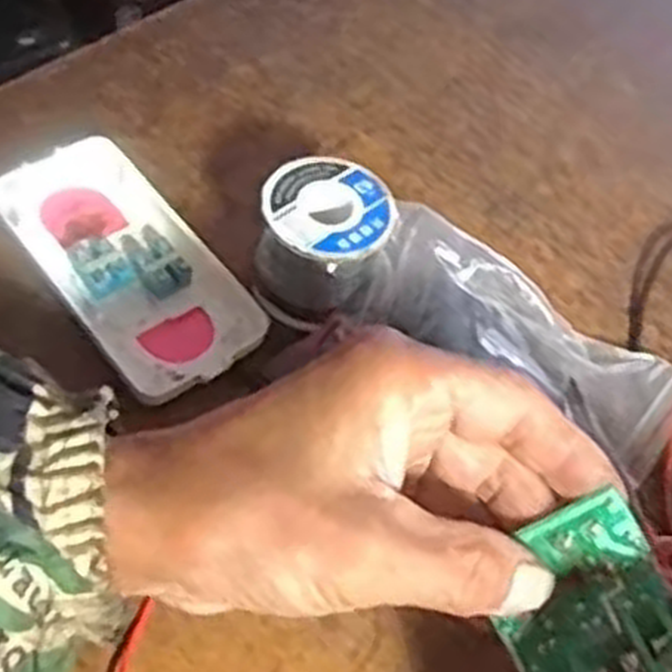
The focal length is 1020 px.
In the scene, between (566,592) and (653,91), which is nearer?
(566,592)

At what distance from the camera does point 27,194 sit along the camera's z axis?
0.426m

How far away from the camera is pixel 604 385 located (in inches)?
16.57

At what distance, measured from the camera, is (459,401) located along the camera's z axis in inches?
11.67

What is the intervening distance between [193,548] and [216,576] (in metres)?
0.010

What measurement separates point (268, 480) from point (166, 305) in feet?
0.506

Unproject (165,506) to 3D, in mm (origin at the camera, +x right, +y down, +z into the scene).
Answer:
(-45, 45, 270)

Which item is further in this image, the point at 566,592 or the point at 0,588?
the point at 566,592

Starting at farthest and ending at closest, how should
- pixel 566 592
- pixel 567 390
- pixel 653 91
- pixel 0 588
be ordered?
pixel 653 91 → pixel 567 390 → pixel 566 592 → pixel 0 588

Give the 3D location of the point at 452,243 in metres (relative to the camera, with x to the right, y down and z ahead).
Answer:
(0.046, -0.037, 0.412)

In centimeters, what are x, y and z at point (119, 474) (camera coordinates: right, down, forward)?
(-5.9, 3.8, 27.7)

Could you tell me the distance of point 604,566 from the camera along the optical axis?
30.4 centimetres

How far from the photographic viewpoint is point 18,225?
41.1 centimetres

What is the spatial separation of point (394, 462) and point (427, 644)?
0.101m

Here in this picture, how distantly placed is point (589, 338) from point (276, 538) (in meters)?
0.216

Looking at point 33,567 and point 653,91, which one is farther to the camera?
point 653,91

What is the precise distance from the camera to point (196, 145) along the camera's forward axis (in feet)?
1.553

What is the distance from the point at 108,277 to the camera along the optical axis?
1.329 feet

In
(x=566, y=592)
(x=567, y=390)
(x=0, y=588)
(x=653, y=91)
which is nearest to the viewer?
(x=0, y=588)

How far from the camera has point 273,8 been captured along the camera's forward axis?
53.9 centimetres

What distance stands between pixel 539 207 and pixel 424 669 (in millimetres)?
226

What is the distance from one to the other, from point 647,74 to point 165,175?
0.868 ft

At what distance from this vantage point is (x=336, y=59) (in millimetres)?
523
